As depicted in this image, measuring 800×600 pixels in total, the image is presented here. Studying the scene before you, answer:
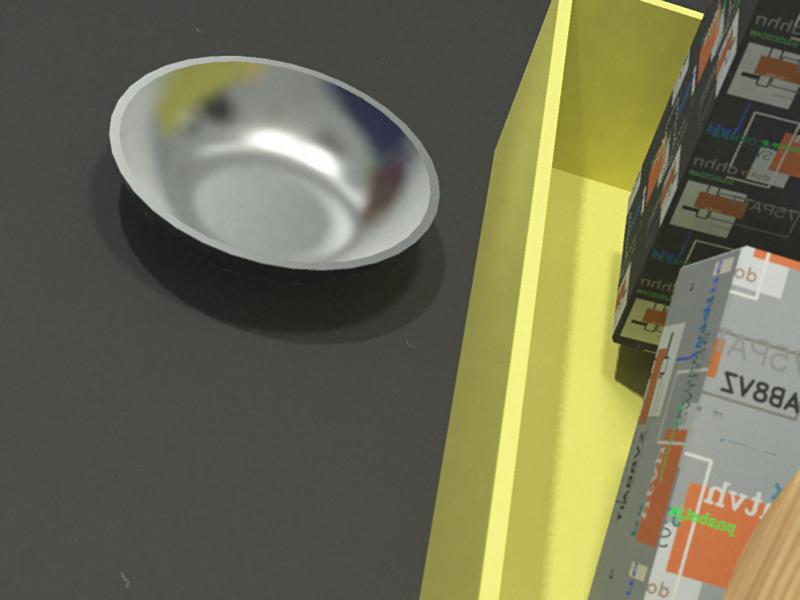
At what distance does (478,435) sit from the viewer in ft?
1.48

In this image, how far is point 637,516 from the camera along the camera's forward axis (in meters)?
0.44

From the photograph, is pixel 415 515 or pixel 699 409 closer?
pixel 699 409

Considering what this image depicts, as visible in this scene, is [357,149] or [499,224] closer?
[499,224]

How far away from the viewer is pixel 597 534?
49.9 centimetres

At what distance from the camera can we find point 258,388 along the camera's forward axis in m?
0.51

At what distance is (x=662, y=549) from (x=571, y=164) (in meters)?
0.24

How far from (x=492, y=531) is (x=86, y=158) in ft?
0.77

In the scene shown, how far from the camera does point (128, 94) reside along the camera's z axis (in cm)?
55.3

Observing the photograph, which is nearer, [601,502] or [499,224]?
[601,502]

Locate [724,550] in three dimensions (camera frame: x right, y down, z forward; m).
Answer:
(0.074, 0.057, 0.413)

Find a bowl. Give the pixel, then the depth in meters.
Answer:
(272,168), 0.581 meters

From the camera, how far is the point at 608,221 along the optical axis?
611 millimetres

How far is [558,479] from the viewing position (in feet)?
1.68

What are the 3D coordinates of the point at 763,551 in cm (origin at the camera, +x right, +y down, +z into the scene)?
(7.7, 5.3, 38.2)

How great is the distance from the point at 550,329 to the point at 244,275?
9.9 cm

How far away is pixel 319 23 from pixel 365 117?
3.46 inches

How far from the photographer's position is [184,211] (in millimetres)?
553
